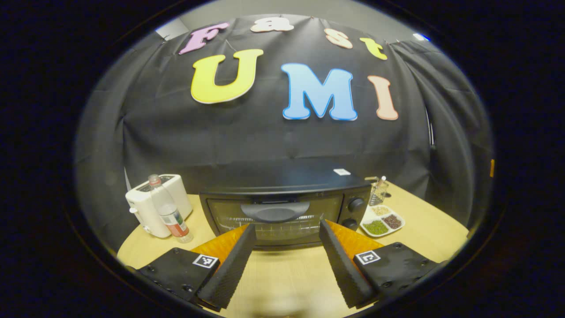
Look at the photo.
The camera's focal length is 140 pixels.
Query: what is the distance from camera to the spot at (224, 156) minus the distance to the spot at (180, 210)
Measure in inches. Round it. Tell me briefly.
Result: Looks like 9 in.
Query: what is the distance from camera to the spot at (182, 164) minus the distance to the spot at (261, 180)
Measure in inches. Round it. Tell me briefly.
Result: Looks like 11 in.
Query: what is the distance from camera to the spot at (196, 138) minus the distance to the spot at (219, 225)
Measure in inches. Round it. Tell me briefly.
Result: Looks like 12 in.
